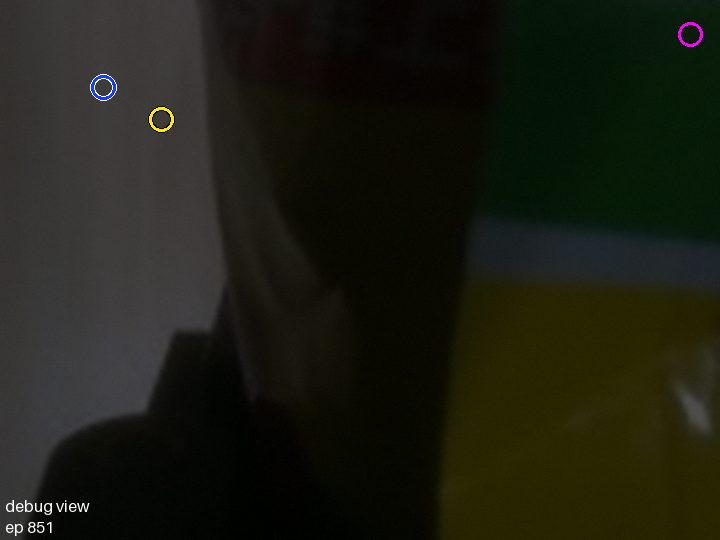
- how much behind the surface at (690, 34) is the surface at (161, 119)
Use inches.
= 10.2
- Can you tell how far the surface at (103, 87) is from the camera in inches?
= 11.4
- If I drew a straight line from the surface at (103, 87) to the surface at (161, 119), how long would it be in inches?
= 1.0
